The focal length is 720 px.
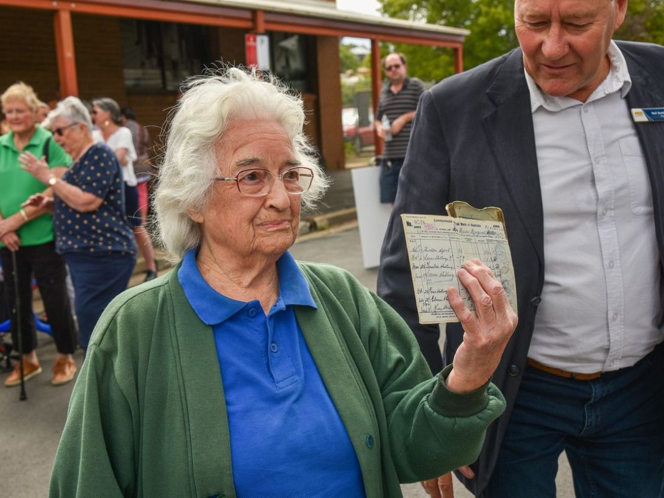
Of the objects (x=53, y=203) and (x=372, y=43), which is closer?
(x=53, y=203)

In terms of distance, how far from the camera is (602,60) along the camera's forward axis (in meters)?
2.09

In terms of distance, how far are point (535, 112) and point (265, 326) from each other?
1.02 m

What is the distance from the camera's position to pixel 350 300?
2.04 metres

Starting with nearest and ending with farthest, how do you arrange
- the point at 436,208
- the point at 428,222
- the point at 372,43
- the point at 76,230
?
the point at 428,222
the point at 436,208
the point at 76,230
the point at 372,43

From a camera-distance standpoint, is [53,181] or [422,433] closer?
[422,433]

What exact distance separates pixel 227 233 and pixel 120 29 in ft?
45.7

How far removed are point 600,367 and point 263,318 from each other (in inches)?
39.0

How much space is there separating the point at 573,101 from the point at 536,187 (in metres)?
0.29

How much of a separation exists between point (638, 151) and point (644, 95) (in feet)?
0.58

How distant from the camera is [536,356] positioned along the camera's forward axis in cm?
211

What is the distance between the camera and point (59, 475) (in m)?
1.67

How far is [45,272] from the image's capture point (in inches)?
206

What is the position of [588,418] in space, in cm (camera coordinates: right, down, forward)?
(75, 49, 210)

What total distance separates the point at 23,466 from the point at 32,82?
1023 cm

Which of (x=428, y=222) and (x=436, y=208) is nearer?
(x=428, y=222)

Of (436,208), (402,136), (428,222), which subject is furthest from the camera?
(402,136)

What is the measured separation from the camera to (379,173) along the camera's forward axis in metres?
8.20

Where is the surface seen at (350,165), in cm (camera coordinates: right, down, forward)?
(59, -273, 2363)

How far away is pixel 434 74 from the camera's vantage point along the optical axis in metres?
23.9

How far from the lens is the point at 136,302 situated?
181cm

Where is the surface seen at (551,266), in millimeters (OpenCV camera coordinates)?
(629, 51, 2061)

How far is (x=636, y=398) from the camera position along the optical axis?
7.10 ft
